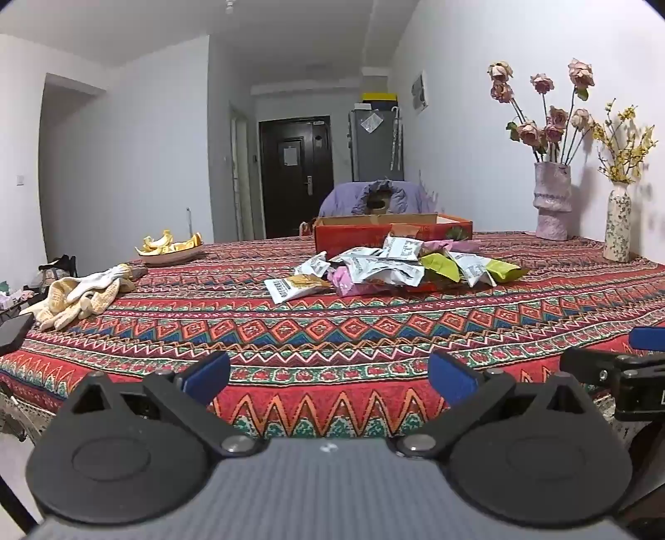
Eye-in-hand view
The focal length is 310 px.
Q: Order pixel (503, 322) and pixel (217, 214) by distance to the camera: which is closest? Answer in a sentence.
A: Pixel (503, 322) is closer.
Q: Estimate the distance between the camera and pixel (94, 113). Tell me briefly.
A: Around 243 centimeters.
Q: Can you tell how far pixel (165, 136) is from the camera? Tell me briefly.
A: 258 centimeters from the camera.
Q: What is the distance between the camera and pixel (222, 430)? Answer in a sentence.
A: The camera is 6 centimeters from pixel (222, 430).
